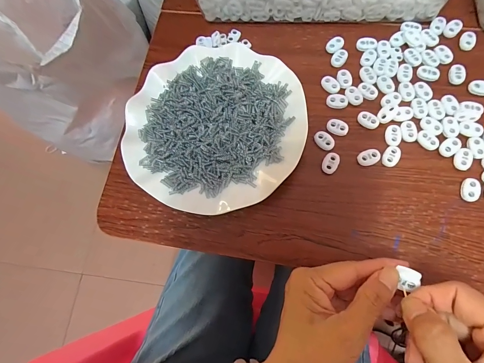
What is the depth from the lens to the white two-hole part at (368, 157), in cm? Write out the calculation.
Opposite edges: (356, 157), (380, 157)
True size parallel to the image plane ≈ 2.4 cm
Apparent size = 380 − 356 = 24 px
Focal length ≈ 280 px
Distance from the camera = focal length × true size / apparent size = 280 × 2.4 / 24 = 28.0 cm
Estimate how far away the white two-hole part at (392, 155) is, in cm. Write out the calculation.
Opposite edges: (391, 145), (391, 167)
True size parallel to the image plane ≈ 2.2 cm
Apparent size = 167 − 145 = 22 px
Distance from the camera = focal length × true size / apparent size = 280 × 2.2 / 22 = 28.0 cm
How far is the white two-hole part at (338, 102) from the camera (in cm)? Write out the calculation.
Opposite edges: (325, 101), (348, 101)
True size parallel to the image plane ≈ 2.4 cm
Apparent size = 348 − 325 = 23 px
Distance from the camera = focal length × true size / apparent size = 280 × 2.4 / 23 = 29.2 cm
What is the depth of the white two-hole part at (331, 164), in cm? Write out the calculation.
Opposite edges: (330, 152), (330, 174)
True size parallel to the image plane ≈ 2.3 cm
Apparent size = 174 − 152 = 22 px
Distance from the camera = focal length × true size / apparent size = 280 × 2.3 / 22 = 29.3 cm
